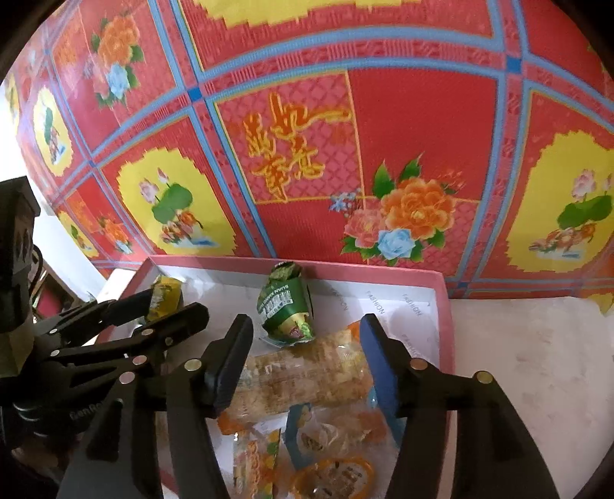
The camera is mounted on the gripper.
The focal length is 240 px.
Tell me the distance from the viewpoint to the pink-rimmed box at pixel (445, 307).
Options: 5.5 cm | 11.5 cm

11.5 cm

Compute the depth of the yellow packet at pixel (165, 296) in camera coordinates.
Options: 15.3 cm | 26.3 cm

15.3 cm

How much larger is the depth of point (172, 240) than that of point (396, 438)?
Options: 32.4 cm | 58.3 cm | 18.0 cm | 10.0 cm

10.0 cm

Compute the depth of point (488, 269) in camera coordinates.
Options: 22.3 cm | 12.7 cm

12.7 cm

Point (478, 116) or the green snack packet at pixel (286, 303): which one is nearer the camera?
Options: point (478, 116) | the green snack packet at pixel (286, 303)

point (478, 116)

